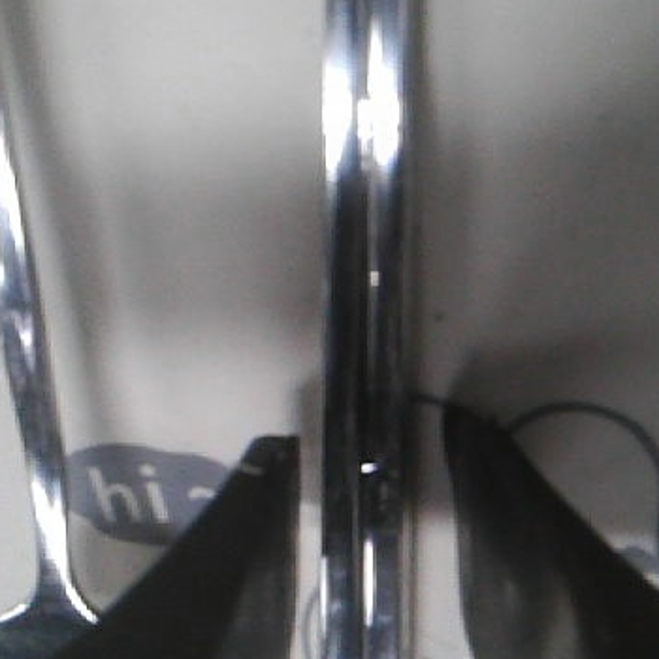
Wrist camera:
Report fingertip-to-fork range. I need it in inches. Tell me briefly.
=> Distance from the fingertips to the fork: 2.4 inches.
